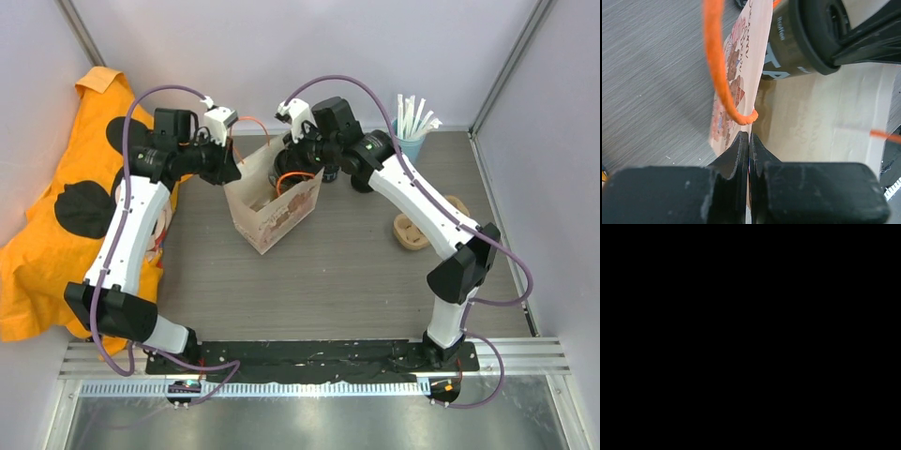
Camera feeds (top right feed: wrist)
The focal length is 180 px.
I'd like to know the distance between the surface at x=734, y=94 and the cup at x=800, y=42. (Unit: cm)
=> 7.9 centimetres
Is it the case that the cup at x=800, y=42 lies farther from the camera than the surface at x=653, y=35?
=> no
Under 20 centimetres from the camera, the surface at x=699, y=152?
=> no
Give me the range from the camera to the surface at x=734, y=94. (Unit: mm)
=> 187 millimetres
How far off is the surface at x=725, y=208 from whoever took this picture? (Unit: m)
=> 0.047 metres
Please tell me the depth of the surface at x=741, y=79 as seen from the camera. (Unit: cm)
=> 16.8 centimetres
